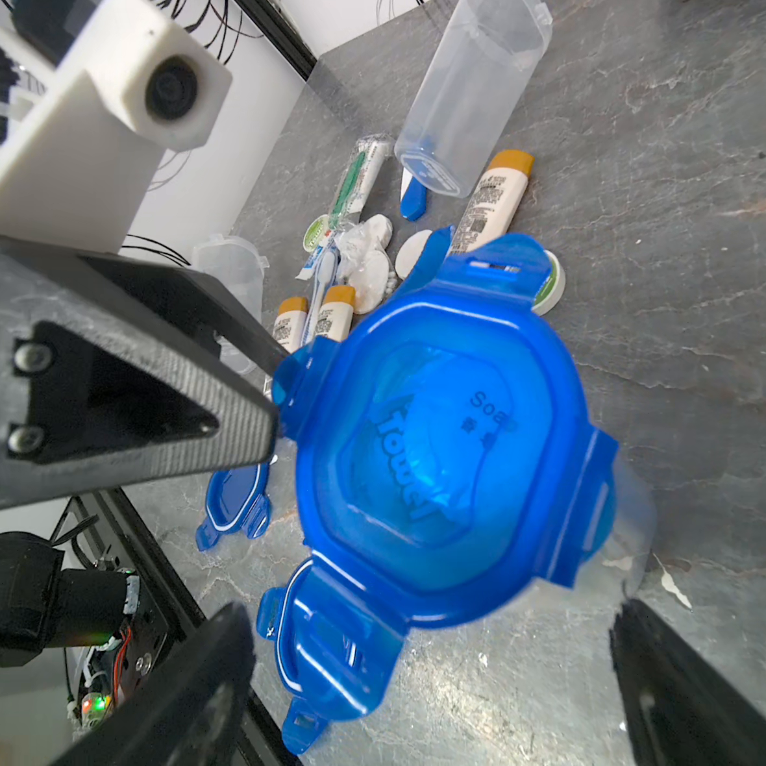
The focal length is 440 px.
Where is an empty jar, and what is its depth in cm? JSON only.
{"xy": [469, 87], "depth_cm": 34.7}
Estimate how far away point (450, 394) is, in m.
0.112
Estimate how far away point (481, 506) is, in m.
0.103
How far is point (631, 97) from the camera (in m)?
0.315
